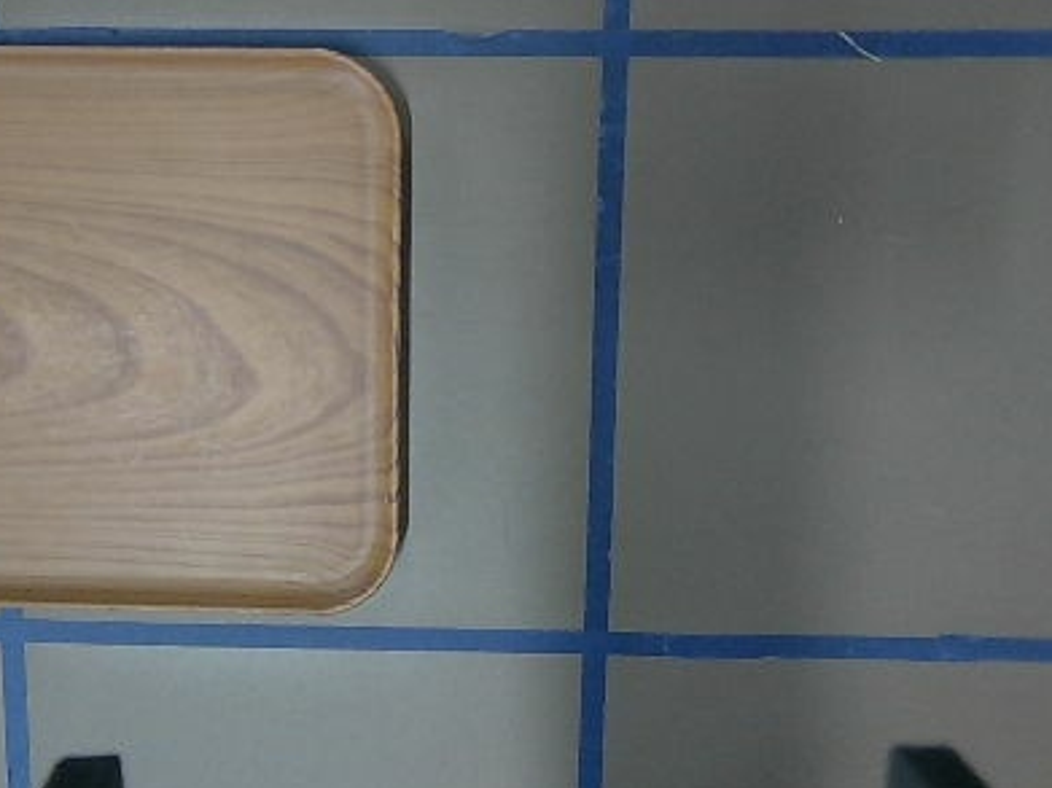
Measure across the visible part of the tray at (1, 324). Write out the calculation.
True size ≈ 22.2 cm
Opposite edges: (3, 601), (7, 50)
Size in the image = √((7 - 3)² + (601 - 50)²) = 551 px
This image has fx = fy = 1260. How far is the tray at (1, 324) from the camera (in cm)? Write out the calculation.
Distance = focal length · true size / size in the image = 1260 · 22.2 / 551 = 50.8 cm
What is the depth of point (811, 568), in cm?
50.5
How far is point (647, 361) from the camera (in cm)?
49.3
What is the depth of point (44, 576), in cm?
51.5
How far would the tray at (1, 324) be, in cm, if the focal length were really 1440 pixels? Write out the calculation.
Distance = focal length · true size / size in the image = 1440 · 22.2 / 551 = 58.0 cm
